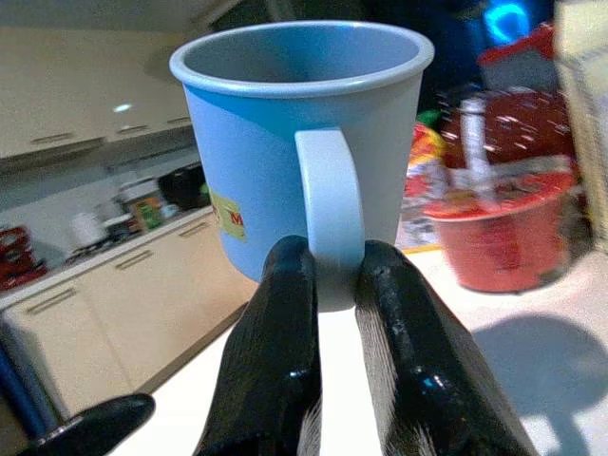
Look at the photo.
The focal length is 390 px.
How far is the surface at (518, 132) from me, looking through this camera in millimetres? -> 393 mm
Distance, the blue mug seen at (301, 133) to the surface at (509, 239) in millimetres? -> 281 mm
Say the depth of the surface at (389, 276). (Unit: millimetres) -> 75 mm
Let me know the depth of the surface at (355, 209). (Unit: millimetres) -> 86 mm
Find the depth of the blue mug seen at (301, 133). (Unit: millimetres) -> 101 mm
